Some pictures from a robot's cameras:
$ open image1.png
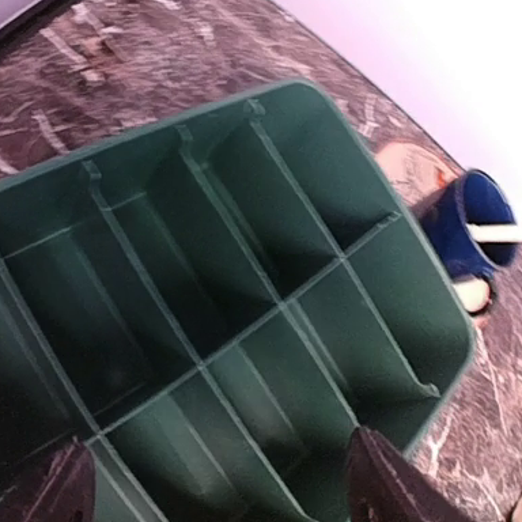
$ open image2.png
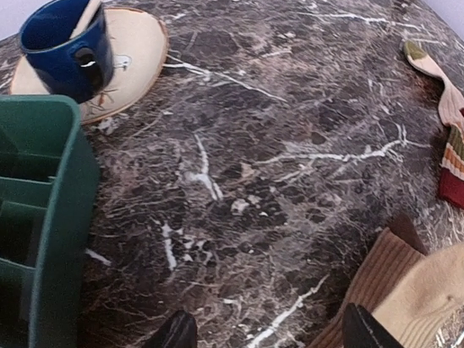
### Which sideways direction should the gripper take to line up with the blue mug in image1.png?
right

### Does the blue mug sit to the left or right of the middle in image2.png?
left

